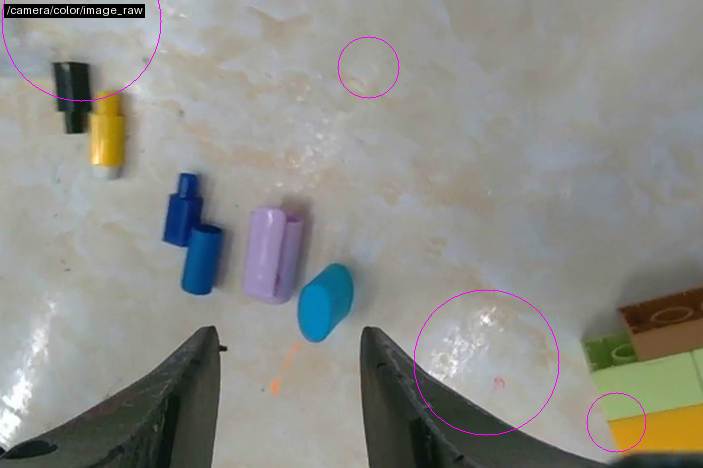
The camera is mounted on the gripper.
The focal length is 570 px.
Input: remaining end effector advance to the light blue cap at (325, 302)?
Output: ~5.5 cm.
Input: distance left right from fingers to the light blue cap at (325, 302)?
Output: Right 1.2 cm.
